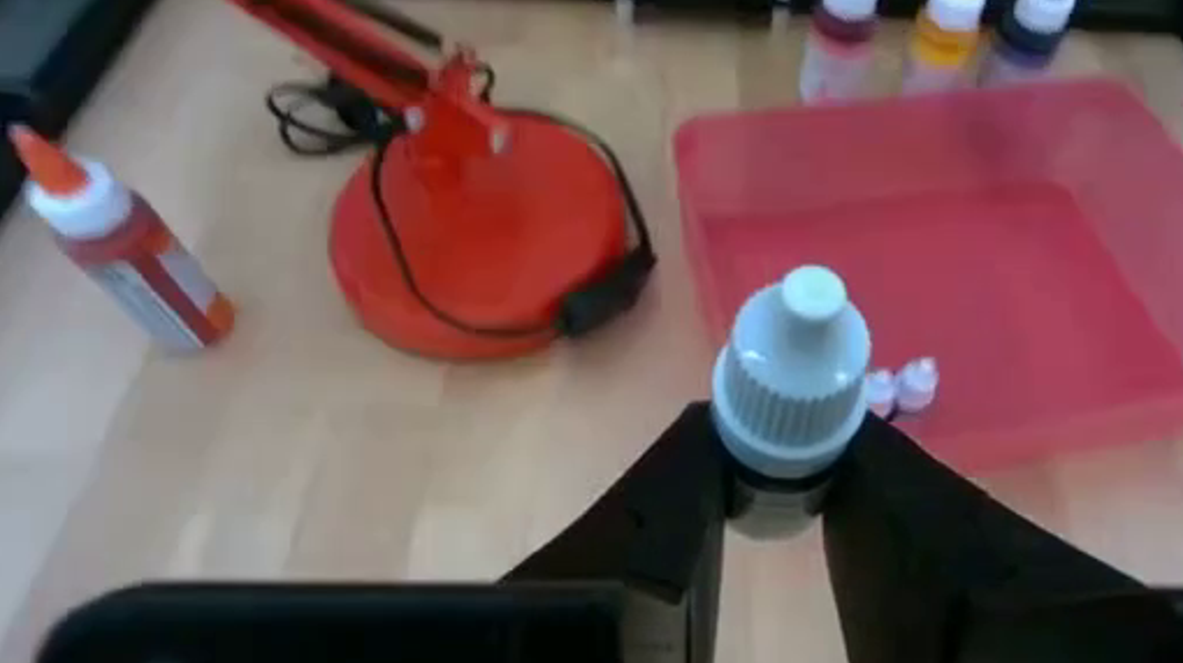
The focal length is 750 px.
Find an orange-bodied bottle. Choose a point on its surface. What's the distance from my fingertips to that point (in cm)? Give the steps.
Where the fingertips would meet: at (774, 440), depth ≈ 11.0 cm
Orange-bodied bottle: at (117, 244), depth ≈ 29.0 cm
Ahead = object depth - fingertip depth = 29.0 - 11.0 = 18.0 cm
Right of the fingertips ≈ -24.0 cm
Down from the fingertips ≈ -4.4 cm
Total distance = √(ahead² + right² + down²) = √(18.0² + (-24.0)² + (-4.4)²) = 30.3 cm
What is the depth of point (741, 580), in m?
0.307
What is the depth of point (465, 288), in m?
0.342
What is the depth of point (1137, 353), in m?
0.383
